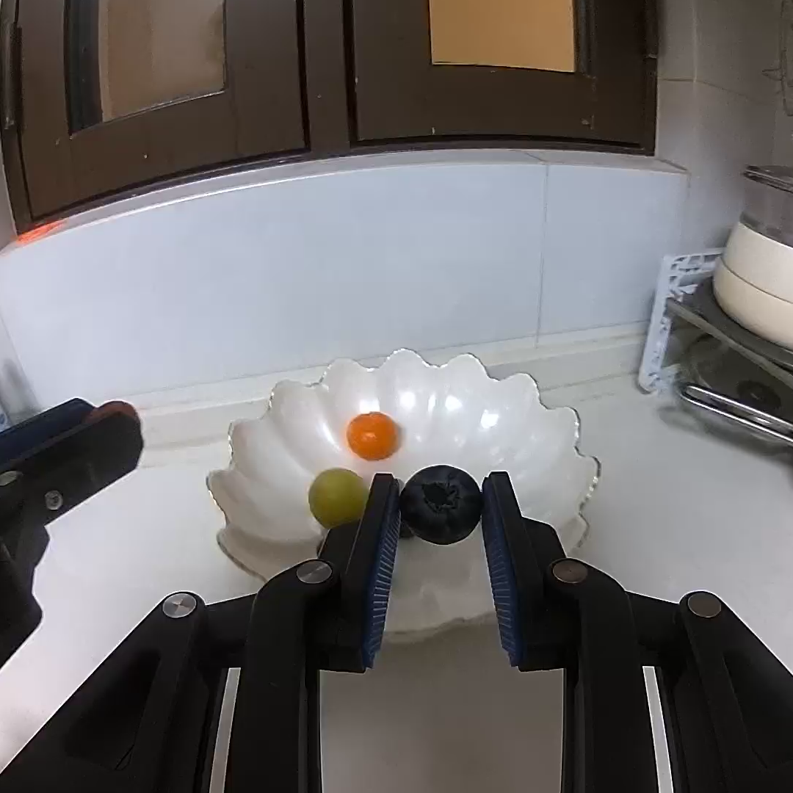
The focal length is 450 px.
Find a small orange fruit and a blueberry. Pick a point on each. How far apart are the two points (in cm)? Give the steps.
Small orange fruit: at (374, 437), depth ≈ 39.2 cm
Blueberry: at (443, 496), depth ≈ 11.6 cm
Difference in the image plane ≈ 6.5 cm
Depth difference = 39.2 - 11.6 = 27.6 cm
Distance = sqrt(difference in the image plane^2 + depth difference^2) = sqrt(6.5^2 + 27.6^2) = 28.4 cm
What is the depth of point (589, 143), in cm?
45.6
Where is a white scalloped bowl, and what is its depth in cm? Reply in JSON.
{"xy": [460, 417], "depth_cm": 42.2}
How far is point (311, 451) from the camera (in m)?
0.395
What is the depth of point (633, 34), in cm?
39.0
